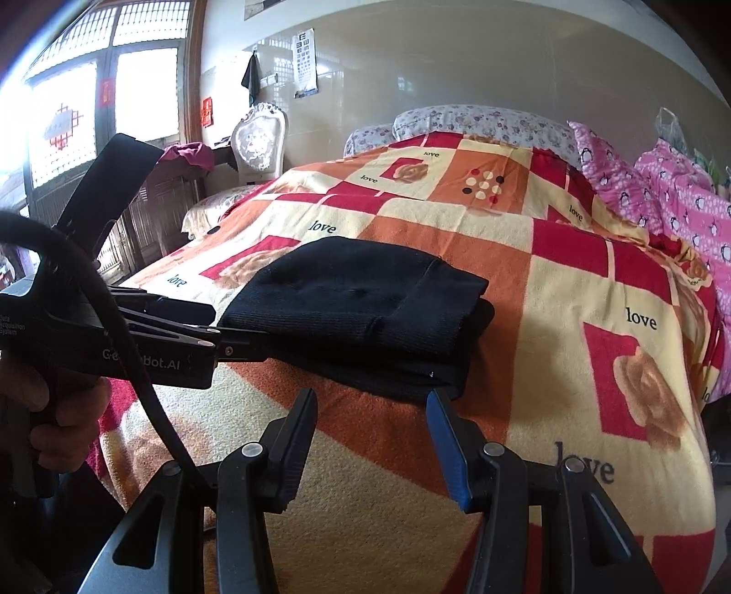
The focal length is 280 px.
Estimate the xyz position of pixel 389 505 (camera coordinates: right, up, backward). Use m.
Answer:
(0.013, -0.098, -0.131)

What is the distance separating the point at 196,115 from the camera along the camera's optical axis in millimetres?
1691

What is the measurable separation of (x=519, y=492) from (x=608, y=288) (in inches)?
14.79

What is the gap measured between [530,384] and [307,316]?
7.04 inches

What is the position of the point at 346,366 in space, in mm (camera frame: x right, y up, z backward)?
(-14, -30, -199)

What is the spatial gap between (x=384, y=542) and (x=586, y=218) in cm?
98.8

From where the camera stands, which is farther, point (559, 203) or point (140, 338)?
point (559, 203)

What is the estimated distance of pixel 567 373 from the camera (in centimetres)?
20.0

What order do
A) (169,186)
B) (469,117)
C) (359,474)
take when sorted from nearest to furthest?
(359,474), (469,117), (169,186)

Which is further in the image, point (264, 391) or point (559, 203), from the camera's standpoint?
point (559, 203)

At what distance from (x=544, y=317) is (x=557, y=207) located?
2.162ft

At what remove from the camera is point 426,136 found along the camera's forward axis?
0.90 metres

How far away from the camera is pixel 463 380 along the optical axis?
0.17m

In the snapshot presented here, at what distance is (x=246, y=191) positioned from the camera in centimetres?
133.0

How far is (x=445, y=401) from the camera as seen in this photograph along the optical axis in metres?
0.10

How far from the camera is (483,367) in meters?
0.21

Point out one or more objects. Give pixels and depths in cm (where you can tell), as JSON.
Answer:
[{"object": "window door", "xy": [68, 128]}, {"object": "white chair", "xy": [259, 142], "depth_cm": 141.5}]

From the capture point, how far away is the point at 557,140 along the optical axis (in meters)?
0.70
